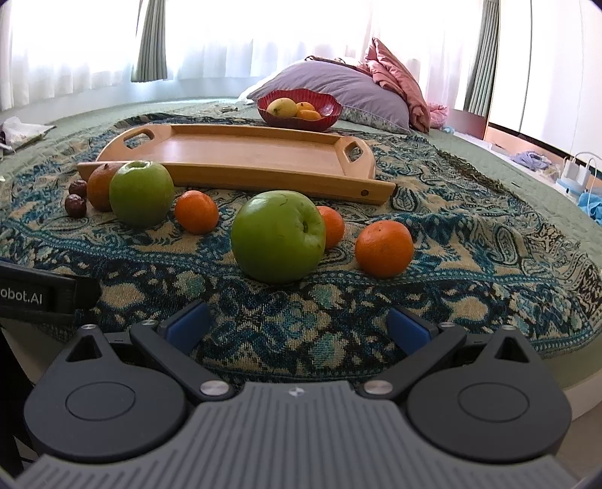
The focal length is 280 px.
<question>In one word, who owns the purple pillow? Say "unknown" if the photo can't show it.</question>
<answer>Unknown</answer>
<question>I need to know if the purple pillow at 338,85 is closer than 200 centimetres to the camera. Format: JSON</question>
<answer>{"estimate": true}</answer>
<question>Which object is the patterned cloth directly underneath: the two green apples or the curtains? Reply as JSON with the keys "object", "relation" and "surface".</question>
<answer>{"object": "two green apples", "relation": "on", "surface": "patterned cloth"}</answer>
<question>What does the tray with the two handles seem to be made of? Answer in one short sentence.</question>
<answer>It seems to be made of wood.</answer>
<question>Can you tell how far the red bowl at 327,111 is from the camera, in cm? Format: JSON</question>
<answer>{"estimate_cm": 67.3}</answer>
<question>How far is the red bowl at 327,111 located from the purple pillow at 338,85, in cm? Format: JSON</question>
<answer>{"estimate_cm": 39.5}</answer>
